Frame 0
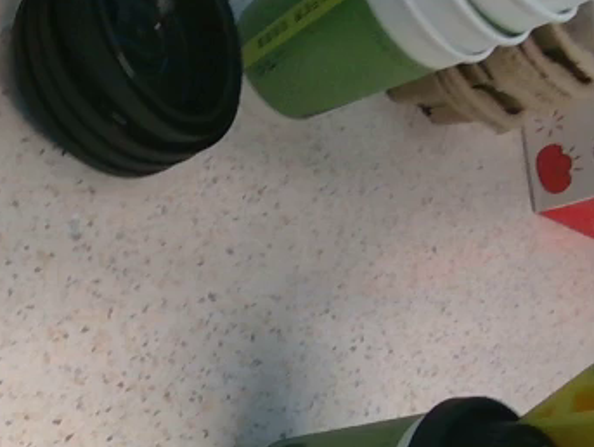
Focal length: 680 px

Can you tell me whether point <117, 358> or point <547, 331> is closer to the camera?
Point <117, 358>.
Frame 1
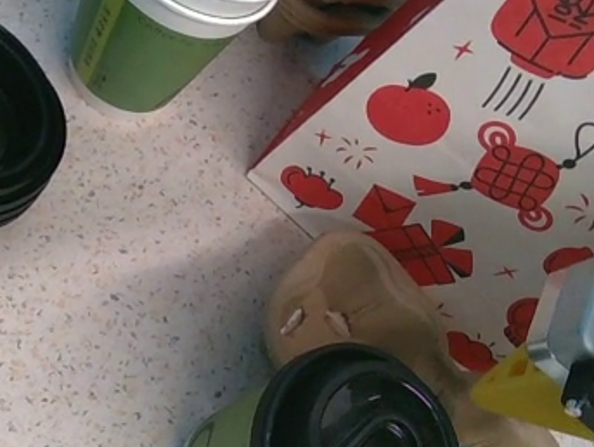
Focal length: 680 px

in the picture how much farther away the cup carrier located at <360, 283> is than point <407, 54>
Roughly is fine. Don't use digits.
Three inches.
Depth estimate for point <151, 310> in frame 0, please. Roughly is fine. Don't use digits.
Eleven inches.
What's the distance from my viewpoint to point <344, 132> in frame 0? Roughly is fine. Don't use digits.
Sixteen inches.
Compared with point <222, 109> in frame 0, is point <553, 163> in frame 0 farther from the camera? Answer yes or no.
Yes.
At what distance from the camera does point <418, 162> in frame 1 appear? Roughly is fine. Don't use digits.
Fourteen inches.
